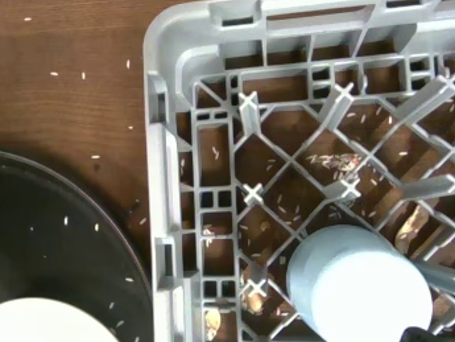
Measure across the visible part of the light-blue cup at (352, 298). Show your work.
Physical size ≈ 5.6 cm
Edges: (320, 334), (395, 251)
Size in pixels = √((395 − 320)² + (334 − 251)²) = 112 px
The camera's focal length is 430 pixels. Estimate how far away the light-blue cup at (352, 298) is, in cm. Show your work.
Distance from the camera = focal length × physical size / size in pixels = 430 × 5.6 / 112 = 21.5 cm
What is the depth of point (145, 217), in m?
0.349
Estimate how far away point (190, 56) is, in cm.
29.3
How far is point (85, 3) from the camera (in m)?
0.375
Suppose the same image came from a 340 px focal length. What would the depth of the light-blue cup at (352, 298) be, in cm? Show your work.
Distance from the camera = focal length × physical size / size in pixels = 340 × 5.6 / 112 = 17.0 cm
